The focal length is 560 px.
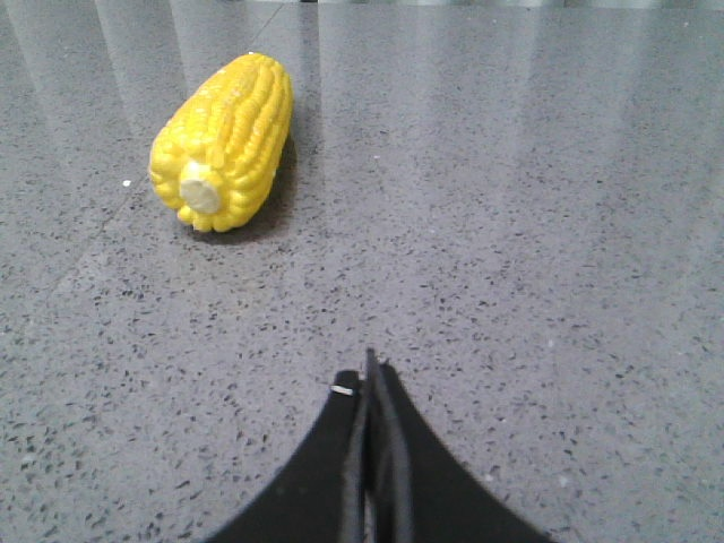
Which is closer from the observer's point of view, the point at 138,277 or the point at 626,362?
the point at 626,362

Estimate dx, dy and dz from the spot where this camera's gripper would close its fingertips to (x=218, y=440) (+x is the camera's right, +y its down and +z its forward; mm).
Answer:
(-43, 21, 45)

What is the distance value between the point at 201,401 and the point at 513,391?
9.7cm

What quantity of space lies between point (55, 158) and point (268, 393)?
0.711 ft

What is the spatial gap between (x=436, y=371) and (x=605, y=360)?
5.8 centimetres

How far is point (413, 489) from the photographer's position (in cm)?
7.1

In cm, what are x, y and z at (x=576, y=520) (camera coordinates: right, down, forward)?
(5.5, 6.7, 14.3)

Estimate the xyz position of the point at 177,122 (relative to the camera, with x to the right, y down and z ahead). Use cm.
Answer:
(-7.6, -5.7, 23.3)

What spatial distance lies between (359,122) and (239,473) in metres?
0.25

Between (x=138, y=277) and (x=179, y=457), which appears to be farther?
(x=138, y=277)

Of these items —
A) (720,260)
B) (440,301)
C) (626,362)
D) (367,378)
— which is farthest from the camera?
(720,260)

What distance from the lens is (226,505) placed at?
0.478 feet

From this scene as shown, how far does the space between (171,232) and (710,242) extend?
239 millimetres

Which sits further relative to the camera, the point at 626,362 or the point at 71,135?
the point at 71,135

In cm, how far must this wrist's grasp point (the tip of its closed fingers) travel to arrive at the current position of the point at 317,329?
8.5

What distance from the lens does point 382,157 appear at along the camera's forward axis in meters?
0.31

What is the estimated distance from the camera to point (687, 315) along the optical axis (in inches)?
8.14

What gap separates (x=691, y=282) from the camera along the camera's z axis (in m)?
0.22

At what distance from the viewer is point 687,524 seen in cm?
14.2

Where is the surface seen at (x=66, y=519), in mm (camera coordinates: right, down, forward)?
(-74, 66, 143)

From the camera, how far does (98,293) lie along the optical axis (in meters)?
0.22

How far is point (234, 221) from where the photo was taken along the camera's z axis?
23.6 centimetres

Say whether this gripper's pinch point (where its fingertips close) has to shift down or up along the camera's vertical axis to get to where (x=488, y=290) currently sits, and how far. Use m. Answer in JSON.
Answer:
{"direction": "up", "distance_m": 0.020}

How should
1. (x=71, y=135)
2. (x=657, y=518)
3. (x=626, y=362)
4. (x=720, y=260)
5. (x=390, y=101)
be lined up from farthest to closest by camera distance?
(x=390, y=101) > (x=71, y=135) > (x=720, y=260) > (x=626, y=362) > (x=657, y=518)

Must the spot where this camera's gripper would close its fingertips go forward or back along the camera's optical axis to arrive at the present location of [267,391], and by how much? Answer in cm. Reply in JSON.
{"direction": "forward", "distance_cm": 6.0}

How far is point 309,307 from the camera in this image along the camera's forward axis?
8.26 inches

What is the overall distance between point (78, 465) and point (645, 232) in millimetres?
238
